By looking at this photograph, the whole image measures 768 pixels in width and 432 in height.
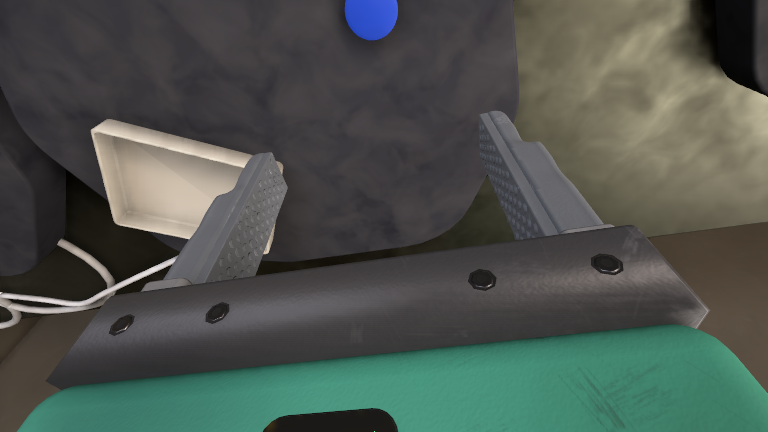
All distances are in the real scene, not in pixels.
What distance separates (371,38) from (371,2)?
0.087 ft

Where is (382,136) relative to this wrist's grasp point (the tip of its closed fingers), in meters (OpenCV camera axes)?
(0.002, -0.057, 0.211)

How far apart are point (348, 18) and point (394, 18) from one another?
38 mm

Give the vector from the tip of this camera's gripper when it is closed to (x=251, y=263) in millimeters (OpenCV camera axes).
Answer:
(-43, 44, -32)

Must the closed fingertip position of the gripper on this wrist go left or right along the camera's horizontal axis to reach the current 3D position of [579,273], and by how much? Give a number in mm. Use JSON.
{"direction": "right", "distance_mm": 36}

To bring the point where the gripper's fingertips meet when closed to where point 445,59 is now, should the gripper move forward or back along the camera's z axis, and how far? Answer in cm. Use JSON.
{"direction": "forward", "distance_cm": 16.2}

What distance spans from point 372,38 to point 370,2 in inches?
1.05

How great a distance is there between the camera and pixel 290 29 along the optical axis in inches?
11.65

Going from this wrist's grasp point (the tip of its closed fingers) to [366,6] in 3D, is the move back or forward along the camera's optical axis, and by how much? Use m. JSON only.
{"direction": "forward", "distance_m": 0.127}

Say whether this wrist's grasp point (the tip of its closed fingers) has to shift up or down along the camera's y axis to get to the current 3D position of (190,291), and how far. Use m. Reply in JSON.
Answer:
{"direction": "down", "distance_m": 0.044}

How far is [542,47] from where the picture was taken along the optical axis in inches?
14.60

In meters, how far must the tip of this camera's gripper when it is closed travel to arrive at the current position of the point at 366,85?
0.203

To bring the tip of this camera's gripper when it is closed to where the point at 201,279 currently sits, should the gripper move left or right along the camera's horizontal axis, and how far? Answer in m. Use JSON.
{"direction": "left", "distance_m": 0.047}

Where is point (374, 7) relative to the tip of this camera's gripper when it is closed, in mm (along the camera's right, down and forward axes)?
(-4, -143, 128)

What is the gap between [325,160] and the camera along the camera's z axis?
38.0cm

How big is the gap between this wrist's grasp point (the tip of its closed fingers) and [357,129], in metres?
0.217

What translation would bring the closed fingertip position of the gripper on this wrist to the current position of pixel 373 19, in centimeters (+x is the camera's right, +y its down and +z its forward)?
(-0.5, -13.6, 13.3)

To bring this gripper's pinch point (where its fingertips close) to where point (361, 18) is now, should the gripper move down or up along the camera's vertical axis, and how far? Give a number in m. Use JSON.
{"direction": "up", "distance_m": 0.137}

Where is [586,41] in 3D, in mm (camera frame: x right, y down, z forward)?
(219, -189, 367)

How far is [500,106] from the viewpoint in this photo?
341 mm
